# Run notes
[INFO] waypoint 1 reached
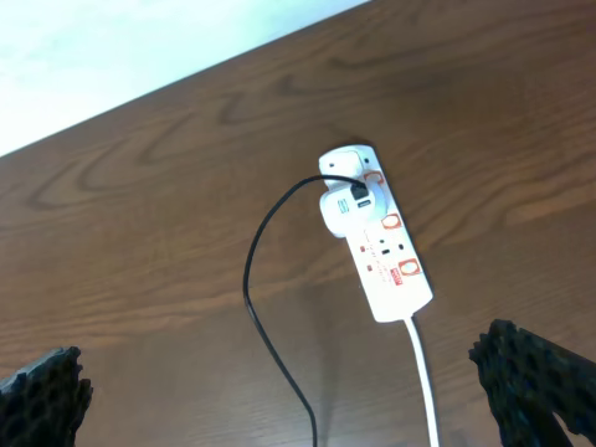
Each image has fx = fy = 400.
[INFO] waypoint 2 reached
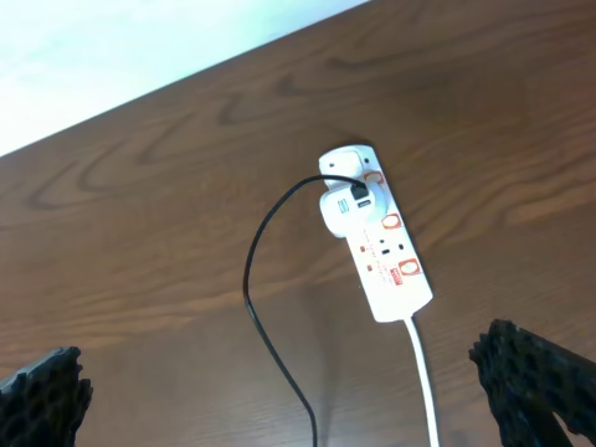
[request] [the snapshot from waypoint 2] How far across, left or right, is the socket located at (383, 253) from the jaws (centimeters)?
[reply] 12.8 cm right
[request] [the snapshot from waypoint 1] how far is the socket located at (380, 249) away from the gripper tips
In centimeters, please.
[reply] 37.6 cm
